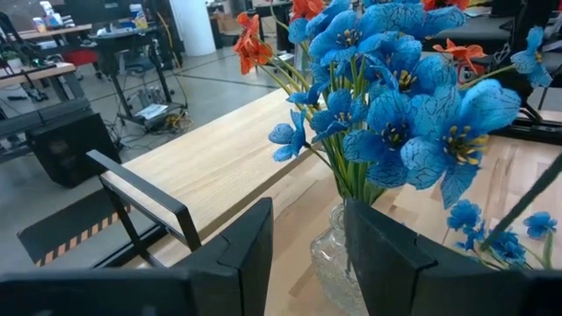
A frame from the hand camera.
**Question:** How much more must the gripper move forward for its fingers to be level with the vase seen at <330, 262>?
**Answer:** 13.1 centimeters

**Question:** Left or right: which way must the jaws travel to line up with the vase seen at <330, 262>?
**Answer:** right

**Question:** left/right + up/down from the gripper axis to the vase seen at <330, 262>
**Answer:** right 3.6 centimeters and down 13.4 centimeters

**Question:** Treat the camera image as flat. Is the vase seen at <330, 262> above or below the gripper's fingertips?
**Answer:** below

